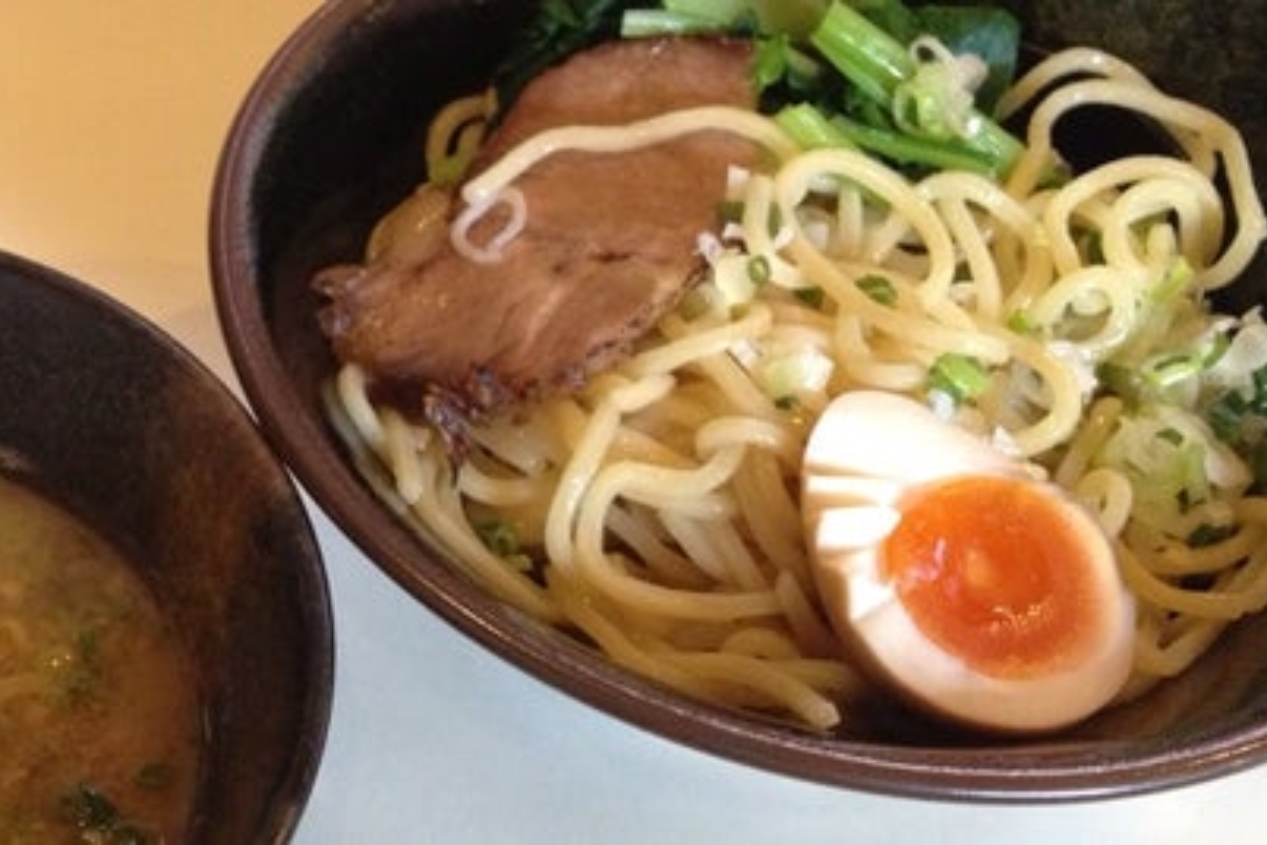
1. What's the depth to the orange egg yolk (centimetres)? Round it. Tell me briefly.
It's about 38 cm away.
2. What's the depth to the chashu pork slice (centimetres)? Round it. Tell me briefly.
It's about 41 cm away.
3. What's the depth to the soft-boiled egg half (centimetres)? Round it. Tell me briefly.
It's about 38 cm away.
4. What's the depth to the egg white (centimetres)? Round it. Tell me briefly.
It's about 37 cm away.
